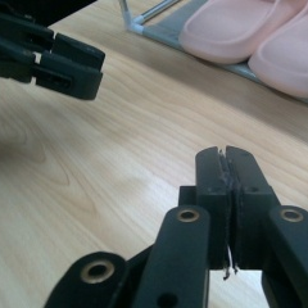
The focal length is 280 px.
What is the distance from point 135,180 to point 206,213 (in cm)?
17.2

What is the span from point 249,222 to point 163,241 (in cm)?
2.7

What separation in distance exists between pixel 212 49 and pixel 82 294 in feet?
0.870

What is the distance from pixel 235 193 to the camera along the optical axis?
0.260 feet

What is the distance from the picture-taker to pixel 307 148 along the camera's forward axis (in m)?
0.221

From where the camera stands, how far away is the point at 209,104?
0.898 ft

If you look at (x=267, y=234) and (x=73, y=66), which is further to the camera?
(x=73, y=66)

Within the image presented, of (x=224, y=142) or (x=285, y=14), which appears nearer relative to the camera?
(x=224, y=142)

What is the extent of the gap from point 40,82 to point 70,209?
0.326 feet

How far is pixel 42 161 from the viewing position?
0.274m

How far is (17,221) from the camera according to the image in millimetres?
241

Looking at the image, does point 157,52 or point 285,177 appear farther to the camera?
point 157,52

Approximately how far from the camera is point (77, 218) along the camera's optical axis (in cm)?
23.0

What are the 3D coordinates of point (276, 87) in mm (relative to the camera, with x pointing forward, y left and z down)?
(240, -112, -61)

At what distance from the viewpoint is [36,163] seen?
27.5cm

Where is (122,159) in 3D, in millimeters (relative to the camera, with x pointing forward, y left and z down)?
(256, 27, 5)

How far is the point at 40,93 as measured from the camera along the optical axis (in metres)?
0.339
